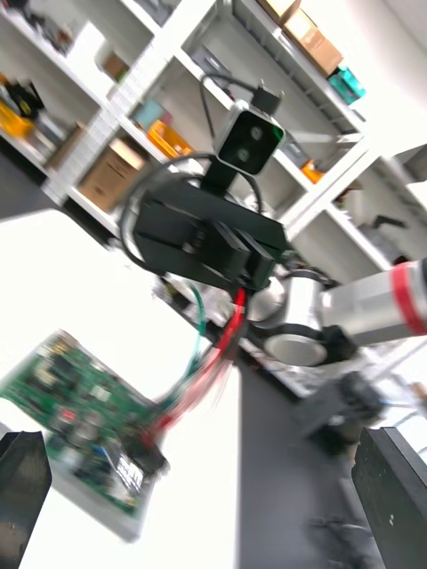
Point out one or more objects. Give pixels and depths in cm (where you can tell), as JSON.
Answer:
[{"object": "wires", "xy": [214, 356]}, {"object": "board", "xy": [75, 404], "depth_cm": 37.5}]

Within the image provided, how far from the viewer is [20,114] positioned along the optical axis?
2.327 meters

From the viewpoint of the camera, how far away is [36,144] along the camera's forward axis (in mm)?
2430

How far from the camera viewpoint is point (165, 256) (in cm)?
25.3

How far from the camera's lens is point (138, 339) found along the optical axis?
31.34 inches

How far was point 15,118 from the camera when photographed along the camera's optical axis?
7.530 ft

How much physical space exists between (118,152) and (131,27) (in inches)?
30.45

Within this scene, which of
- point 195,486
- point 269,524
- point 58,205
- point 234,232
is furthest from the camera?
point 58,205

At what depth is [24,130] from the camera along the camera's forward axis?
2.351 metres

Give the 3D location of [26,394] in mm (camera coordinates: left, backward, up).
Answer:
(182, -341, -110)

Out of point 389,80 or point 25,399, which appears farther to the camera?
point 389,80

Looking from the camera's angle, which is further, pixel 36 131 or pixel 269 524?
pixel 36 131

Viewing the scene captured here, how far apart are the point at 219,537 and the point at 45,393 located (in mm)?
402

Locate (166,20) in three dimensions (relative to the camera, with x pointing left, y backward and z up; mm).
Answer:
(261, -2056, 1572)

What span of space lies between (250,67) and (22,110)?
1552 millimetres

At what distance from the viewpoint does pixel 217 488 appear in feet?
2.083

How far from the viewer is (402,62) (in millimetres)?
2415

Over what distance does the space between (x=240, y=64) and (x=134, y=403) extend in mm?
2449
